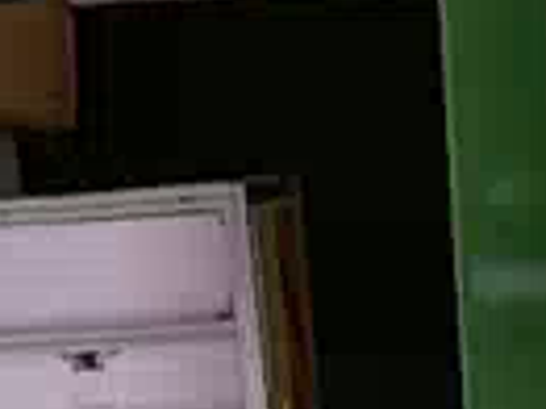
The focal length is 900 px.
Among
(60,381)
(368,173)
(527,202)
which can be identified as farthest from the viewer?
(368,173)

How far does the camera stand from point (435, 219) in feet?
4.022

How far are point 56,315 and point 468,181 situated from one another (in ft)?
1.791

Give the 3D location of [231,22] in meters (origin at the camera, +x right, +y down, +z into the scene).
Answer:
(-0.048, -0.240, 1.290)

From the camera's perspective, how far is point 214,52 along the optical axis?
1.292 meters

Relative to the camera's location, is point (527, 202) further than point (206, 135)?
No

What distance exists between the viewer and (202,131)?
1.290 m

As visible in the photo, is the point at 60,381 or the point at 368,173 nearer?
the point at 60,381

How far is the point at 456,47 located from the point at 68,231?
526 mm

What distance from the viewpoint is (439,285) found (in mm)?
1225

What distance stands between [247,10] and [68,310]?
1.838ft

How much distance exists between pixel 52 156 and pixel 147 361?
0.524 m

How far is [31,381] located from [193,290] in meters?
0.181

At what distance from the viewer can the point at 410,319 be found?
123.2 cm

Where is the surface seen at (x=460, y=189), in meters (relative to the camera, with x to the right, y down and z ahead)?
(0.094, -0.008, 0.446)

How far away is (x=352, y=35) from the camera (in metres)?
1.257

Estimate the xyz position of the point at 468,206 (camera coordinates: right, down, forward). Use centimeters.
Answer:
(9.8, 0.0, 44.5)

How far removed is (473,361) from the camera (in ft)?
1.460

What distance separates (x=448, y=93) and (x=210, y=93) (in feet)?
2.831

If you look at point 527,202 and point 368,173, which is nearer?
point 527,202

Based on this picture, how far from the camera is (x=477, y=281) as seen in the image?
0.445 metres

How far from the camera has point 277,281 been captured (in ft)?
3.049

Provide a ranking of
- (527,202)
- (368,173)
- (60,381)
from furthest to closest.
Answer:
1. (368,173)
2. (60,381)
3. (527,202)
